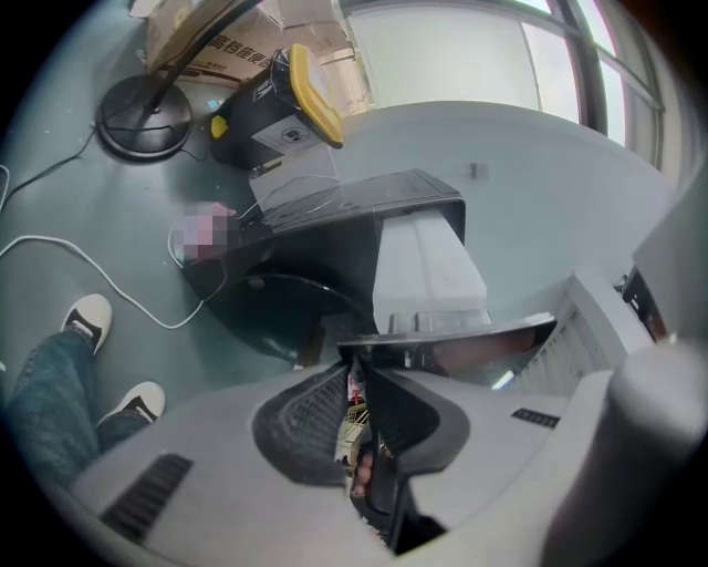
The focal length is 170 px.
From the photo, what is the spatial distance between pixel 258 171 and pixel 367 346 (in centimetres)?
105.8

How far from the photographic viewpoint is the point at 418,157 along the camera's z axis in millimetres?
703

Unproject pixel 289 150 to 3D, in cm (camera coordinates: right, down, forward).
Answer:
(-32.3, -65.1, 66.5)

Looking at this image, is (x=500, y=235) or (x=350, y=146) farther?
(x=500, y=235)

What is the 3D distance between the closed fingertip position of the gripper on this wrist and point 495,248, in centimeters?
121.3

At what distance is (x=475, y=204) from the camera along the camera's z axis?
77.0cm

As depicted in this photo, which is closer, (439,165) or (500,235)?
(439,165)

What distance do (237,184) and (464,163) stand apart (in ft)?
3.895

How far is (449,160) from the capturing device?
0.675 meters

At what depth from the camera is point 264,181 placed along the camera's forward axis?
73.2cm

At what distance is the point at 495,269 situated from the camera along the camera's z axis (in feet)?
3.157

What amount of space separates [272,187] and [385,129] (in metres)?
0.644

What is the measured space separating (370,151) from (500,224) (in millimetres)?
867

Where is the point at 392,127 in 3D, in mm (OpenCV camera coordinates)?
(183, -758, 637)

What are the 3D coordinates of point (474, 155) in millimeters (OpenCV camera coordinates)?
(613, -652, 627)

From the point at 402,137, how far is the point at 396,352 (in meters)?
0.969

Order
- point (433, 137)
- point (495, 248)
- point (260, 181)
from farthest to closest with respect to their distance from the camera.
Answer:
point (495, 248), point (260, 181), point (433, 137)

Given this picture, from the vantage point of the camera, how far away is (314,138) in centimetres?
58.5

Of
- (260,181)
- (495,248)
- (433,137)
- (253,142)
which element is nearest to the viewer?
(253,142)

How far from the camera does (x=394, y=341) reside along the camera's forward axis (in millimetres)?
95

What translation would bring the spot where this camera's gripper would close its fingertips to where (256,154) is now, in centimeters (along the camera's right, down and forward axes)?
(-51.0, -70.2, 54.2)

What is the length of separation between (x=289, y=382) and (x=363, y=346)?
4.8 centimetres

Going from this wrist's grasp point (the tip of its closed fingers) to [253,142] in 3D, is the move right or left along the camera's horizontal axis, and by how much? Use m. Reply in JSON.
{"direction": "left", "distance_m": 0.457}

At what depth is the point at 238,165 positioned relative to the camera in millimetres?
683

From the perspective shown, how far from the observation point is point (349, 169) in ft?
2.628
